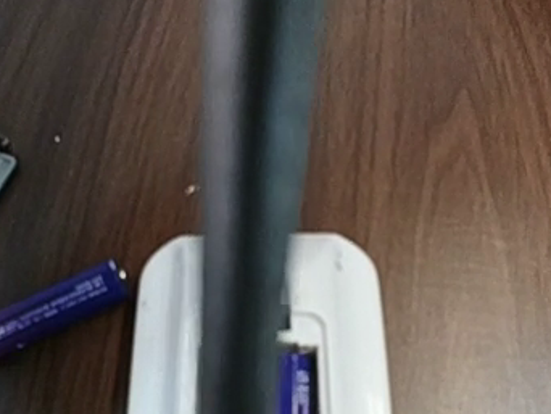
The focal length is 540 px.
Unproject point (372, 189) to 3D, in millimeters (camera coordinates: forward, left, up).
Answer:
(135, -24, 5)

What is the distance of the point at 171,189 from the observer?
134mm

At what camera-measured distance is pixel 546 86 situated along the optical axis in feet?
0.514

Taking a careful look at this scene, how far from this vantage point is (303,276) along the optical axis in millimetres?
100

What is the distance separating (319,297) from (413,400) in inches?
1.39

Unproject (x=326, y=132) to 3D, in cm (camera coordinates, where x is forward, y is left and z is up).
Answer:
(14.3, -1.3, 2.0)

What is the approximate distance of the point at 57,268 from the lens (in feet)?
0.404

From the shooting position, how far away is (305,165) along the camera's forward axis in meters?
0.135

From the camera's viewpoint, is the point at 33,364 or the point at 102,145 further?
the point at 102,145

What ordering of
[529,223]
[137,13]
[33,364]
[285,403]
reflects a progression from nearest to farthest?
[285,403], [33,364], [529,223], [137,13]

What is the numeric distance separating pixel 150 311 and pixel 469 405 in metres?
0.072

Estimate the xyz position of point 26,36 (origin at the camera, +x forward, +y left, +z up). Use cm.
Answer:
(16.2, 8.1, 5.9)

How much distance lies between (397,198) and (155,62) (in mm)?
80

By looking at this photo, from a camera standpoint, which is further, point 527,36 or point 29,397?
point 527,36

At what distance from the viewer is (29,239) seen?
0.127 m

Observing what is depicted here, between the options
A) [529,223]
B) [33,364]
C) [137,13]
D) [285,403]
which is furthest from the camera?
[137,13]

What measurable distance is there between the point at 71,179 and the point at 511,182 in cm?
11.6

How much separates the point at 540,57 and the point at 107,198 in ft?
0.466

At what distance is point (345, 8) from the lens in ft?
0.551

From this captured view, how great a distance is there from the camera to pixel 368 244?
12.8cm

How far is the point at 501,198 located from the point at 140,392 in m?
0.102

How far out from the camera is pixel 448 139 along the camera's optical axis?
0.472 feet

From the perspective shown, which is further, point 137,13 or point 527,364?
point 137,13
